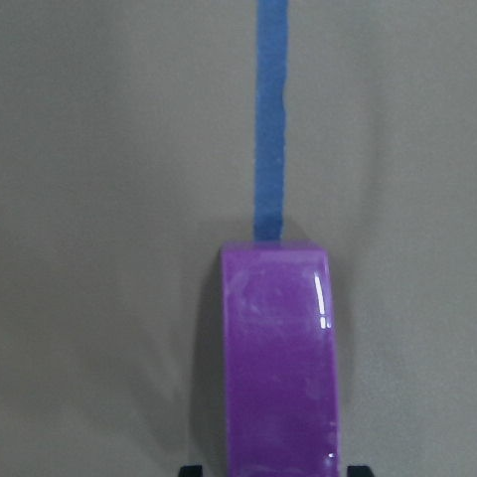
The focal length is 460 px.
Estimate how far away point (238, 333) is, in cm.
12.7
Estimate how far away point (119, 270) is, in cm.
15.3
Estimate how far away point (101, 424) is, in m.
0.160
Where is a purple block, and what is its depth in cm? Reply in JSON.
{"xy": [280, 385], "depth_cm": 12.6}
